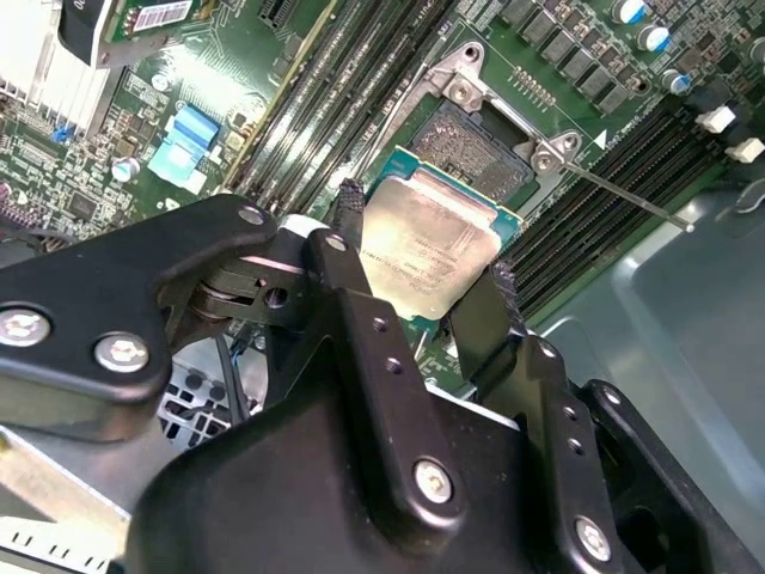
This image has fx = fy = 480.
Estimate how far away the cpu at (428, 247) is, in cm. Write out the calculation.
True size ≈ 4.2 cm
Opposite edges: (363, 209), (478, 276)
Apparent size = sqrt((478 - 363)^2 + (276 - 209)^2) = 133 px
Depth = focal length * true size / apparent size = 480 * 4.2 / 133 = 15.2 cm
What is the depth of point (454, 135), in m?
0.197
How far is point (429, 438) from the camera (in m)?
0.068
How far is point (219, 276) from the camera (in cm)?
9.7
